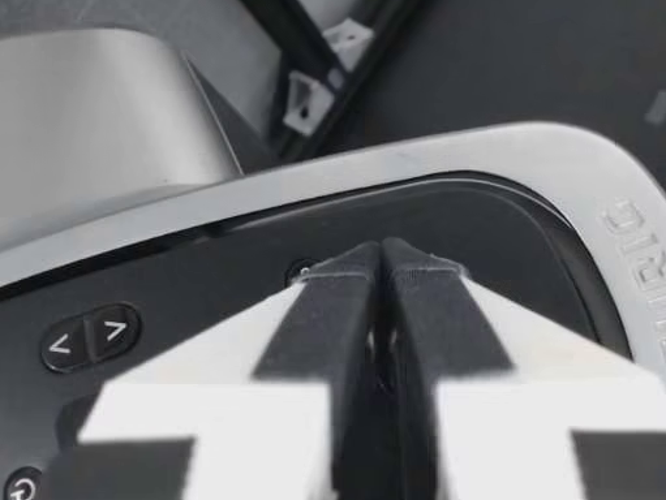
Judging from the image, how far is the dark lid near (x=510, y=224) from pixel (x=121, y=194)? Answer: In the real scene, the dark lid near (x=510, y=224) and pixel (x=121, y=194) are separated by 83 millimeters, point to point.
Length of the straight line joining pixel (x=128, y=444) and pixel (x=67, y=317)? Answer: The segment joining pixel (x=128, y=444) and pixel (x=67, y=317) has a length of 110 millimeters.
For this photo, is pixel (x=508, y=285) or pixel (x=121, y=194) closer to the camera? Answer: Measured from the camera, the closer of pixel (x=508, y=285) and pixel (x=121, y=194) is pixel (x=508, y=285).
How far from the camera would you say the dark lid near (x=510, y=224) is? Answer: The estimated depth of the dark lid near (x=510, y=224) from the camera is 153 millimeters.
